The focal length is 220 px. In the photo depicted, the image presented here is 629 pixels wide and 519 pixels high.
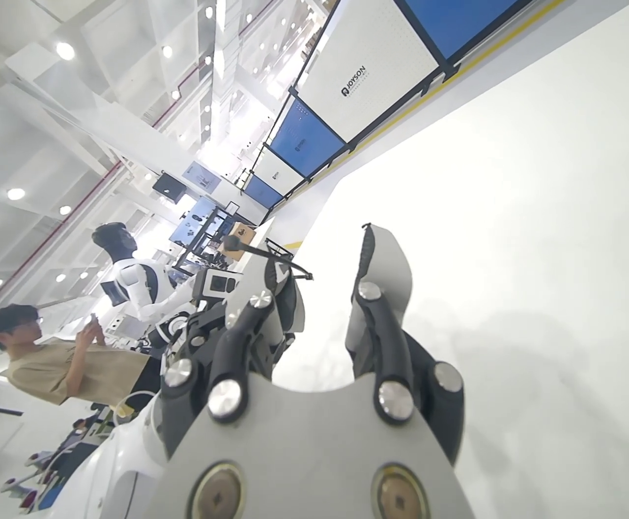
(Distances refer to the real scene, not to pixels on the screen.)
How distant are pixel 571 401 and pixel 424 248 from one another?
6.58 inches

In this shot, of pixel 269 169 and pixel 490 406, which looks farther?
pixel 269 169

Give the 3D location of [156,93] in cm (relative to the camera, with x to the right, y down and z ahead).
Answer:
(-287.4, -248.7, 362.2)

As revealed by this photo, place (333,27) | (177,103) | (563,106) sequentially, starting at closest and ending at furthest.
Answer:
(563,106) < (333,27) < (177,103)

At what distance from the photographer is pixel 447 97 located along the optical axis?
159.3 centimetres

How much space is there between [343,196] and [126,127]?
13.070 feet

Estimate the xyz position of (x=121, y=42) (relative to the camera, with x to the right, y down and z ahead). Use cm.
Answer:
(-268.9, -259.8, 279.8)

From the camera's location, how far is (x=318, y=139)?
2.792 m

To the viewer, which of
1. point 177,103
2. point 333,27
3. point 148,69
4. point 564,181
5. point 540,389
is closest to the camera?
point 540,389

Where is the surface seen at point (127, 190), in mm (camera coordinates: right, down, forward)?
(-3735, -975, 4033)

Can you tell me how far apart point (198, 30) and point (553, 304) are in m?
5.349

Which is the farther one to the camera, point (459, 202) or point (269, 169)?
point (269, 169)

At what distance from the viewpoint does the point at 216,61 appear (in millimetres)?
4035

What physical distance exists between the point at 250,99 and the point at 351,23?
3.736 m

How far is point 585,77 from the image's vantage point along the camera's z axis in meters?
0.218

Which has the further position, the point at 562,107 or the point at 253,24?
the point at 253,24

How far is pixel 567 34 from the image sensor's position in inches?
41.52

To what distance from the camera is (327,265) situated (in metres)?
0.436

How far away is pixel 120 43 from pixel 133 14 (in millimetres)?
383

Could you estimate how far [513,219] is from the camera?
7.86 inches

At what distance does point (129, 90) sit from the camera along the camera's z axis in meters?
3.343

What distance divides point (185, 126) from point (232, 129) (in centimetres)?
86.1

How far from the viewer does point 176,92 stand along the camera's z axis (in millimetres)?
3963
